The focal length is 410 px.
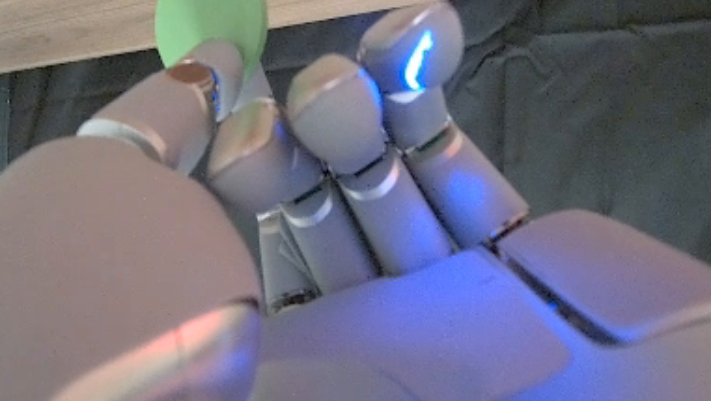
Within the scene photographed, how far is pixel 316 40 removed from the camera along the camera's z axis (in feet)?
1.685

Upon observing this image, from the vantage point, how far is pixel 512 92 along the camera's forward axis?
1.639 ft

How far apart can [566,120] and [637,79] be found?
7.8 centimetres

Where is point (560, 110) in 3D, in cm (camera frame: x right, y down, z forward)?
(22.4, -9.4, 49.7)

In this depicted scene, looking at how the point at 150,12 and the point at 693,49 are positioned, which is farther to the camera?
the point at 693,49

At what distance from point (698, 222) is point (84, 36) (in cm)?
73.0

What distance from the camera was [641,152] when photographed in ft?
1.623

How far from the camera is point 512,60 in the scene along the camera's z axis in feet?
1.630

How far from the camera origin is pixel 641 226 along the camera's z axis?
501 mm

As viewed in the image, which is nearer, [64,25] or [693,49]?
[64,25]

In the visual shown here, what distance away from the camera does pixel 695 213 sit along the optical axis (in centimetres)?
49.6

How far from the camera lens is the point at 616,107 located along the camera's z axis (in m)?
0.493

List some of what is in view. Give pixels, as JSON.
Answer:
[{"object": "round green coin", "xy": [211, 6]}]

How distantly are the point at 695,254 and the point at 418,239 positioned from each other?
1.744 feet

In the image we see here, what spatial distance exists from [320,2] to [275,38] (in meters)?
0.089

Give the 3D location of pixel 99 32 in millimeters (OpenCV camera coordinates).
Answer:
(-317, -191, 466)

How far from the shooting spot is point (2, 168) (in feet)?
1.988
